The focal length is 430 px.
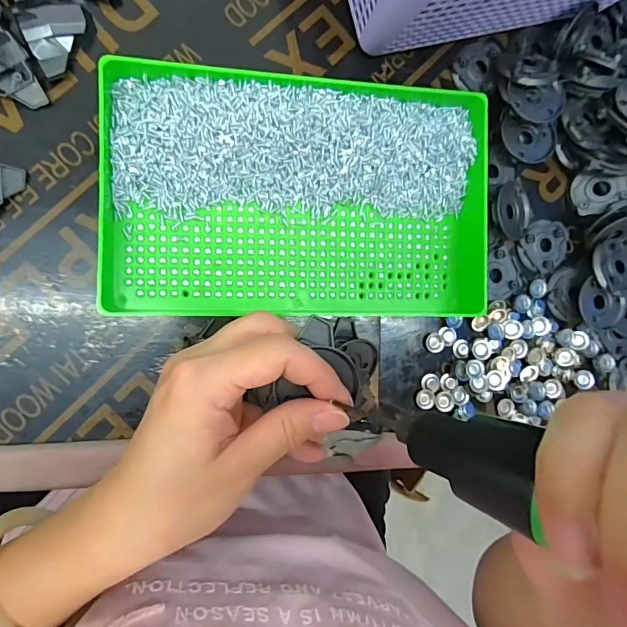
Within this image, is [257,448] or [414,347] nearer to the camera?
[257,448]

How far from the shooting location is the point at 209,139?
0.252m

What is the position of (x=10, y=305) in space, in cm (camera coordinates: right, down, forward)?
(-19.0, -0.6, 25.5)

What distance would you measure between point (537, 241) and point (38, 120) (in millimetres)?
363

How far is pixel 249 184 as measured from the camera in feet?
0.896

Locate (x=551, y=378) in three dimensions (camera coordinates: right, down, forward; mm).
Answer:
(183, 49, 355)

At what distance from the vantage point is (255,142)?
0.850 feet

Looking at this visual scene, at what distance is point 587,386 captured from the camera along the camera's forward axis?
1.173 feet

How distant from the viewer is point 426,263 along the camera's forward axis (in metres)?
0.316

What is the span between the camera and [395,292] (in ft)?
1.017

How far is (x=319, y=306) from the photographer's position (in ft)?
0.968

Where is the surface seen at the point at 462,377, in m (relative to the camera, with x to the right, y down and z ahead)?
(0.108, 0.046, 0.331)

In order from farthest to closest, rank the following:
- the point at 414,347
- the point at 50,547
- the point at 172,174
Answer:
the point at 414,347 > the point at 172,174 > the point at 50,547

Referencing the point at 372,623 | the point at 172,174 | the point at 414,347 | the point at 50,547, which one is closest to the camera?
the point at 50,547

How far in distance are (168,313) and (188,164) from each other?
0.305 feet

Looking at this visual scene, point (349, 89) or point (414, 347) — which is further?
point (414, 347)

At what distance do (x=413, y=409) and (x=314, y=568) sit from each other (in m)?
0.127

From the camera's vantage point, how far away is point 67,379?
10.40 inches

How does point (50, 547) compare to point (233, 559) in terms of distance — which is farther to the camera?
point (233, 559)

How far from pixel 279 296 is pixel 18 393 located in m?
0.177

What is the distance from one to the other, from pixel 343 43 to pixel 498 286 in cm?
21.1

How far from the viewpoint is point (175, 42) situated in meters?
0.278

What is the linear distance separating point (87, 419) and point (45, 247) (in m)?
0.114
